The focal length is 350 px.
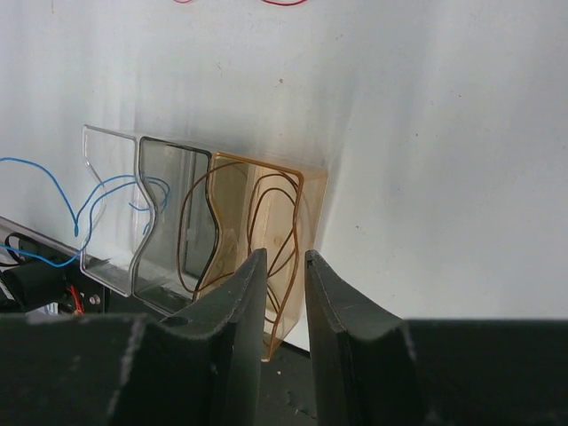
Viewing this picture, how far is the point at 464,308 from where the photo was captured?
274mm

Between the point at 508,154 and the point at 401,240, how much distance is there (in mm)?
99

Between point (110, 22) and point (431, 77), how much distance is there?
1.157 ft

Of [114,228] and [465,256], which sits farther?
[114,228]

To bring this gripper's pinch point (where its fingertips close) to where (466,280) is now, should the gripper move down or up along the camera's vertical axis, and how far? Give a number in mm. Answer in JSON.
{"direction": "down", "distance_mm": 34}

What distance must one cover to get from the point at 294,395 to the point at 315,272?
0.30m

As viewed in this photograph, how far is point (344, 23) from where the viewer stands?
27.7cm

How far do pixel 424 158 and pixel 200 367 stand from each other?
0.846 ft

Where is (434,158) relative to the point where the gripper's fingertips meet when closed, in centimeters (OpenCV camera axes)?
(11.3, -6.1, 11.6)

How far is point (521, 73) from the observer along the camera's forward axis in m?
0.23

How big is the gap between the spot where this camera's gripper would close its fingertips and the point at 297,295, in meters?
0.20

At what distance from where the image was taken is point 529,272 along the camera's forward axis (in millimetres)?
250

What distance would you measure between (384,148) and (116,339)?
273 millimetres

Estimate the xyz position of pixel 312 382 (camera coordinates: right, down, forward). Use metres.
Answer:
(0.025, 0.167, 0.346)

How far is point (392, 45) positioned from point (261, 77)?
117mm

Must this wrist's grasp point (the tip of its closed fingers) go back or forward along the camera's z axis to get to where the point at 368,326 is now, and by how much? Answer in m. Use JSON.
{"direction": "back", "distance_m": 0.080}

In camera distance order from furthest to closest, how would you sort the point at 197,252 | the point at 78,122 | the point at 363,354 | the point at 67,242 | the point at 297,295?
the point at 67,242
the point at 78,122
the point at 197,252
the point at 297,295
the point at 363,354

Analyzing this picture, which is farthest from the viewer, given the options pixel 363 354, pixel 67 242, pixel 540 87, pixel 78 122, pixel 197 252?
pixel 67 242

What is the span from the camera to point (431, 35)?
252 millimetres

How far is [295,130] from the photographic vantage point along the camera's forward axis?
31.1 centimetres

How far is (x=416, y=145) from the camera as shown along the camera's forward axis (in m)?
0.27

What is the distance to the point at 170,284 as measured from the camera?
0.40m

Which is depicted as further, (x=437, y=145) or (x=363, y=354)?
(x=437, y=145)

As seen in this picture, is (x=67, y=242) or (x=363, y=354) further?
(x=67, y=242)

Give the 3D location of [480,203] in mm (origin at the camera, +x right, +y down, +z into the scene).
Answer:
(143, -9, 256)

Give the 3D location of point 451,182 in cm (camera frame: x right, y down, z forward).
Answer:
(12.4, -2.5, 26.3)

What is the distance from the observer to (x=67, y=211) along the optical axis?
1.584 feet
